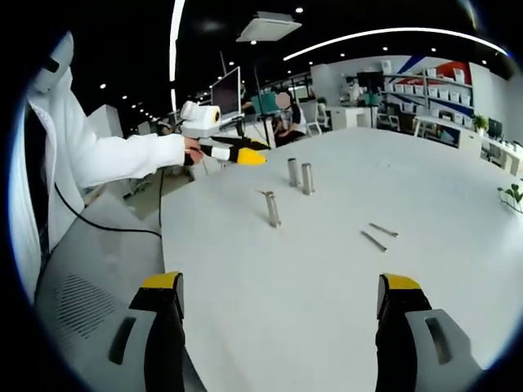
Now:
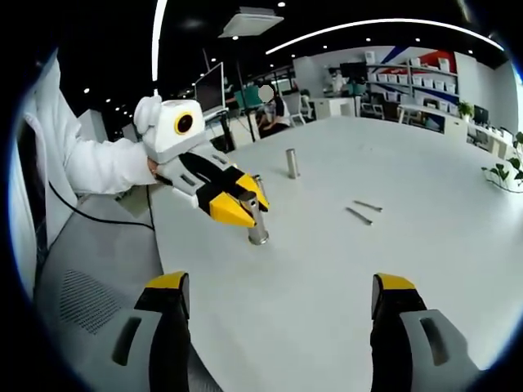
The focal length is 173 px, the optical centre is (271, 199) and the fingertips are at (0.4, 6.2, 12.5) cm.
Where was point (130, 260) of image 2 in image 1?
[132, 267]
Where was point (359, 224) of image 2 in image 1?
[373, 250]
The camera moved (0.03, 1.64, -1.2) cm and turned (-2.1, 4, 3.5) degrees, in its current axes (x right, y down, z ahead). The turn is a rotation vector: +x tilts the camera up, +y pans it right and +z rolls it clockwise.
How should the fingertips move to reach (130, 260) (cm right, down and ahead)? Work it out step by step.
Match in image 1: (132, 267)
Lens distortion: too large to triangulate
Depth by eye ≈ 20.6 cm
Right of the camera ≈ -24.0 cm
Down from the camera ≈ 10.4 cm
Offset = (right, down, depth) − fingertips = (-24.0, 10.4, 20.6) − (0.4, 6.2, 12.5) = (-24.4, 4.2, 8.1) cm
Between the fingers? no
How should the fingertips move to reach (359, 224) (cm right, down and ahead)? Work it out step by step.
Match in image 1: (373, 250)
Lens distortion: too large to triangulate
Depth by eye ≈ 22.8 cm
Right of the camera ≈ 12.8 cm
Down from the camera ≈ 3.6 cm
Offset = (right, down, depth) − fingertips = (12.8, 3.6, 22.8) − (0.4, 6.2, 12.5) = (12.4, -2.6, 10.3) cm
Between the fingers? no
